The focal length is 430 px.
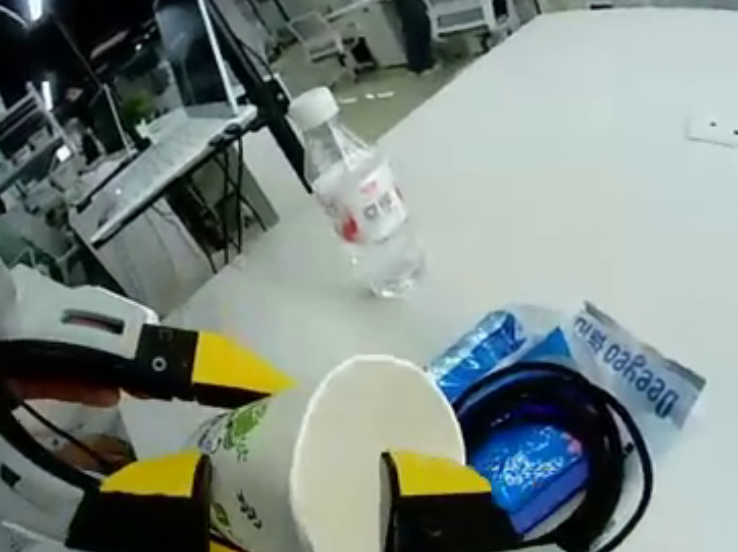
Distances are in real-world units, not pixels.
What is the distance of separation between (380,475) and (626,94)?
0.563 metres

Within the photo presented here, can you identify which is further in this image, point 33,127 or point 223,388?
point 33,127

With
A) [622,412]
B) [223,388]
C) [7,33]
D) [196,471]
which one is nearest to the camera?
[196,471]

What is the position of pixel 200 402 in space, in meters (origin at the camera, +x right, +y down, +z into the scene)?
(-0.062, 0.049, 0.150)

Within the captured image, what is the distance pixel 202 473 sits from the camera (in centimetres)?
9.0

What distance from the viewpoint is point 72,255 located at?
2.009 meters

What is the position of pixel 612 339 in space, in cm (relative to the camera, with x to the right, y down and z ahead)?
(14.6, 3.7, 22.4)

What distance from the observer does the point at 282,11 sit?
4.375 metres

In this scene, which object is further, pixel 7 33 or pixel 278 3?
pixel 278 3

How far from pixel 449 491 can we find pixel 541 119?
0.516m

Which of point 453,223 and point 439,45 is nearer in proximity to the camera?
point 453,223

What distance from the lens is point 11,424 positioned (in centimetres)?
10.7

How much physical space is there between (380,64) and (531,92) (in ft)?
13.099

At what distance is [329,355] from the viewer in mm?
341

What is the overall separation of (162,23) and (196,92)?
0.196 metres

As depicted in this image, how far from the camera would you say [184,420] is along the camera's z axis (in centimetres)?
34.1

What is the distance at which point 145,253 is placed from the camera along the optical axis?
1.528 meters

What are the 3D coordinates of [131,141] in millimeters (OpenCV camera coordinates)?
(-770, -451, 1217)

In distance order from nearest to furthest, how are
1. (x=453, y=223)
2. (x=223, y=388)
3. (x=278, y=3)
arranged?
1. (x=223, y=388)
2. (x=453, y=223)
3. (x=278, y=3)

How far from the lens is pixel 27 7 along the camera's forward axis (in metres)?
2.215

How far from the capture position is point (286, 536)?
0.284 feet

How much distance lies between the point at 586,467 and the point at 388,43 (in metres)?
4.319

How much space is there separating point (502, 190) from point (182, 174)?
1.194ft
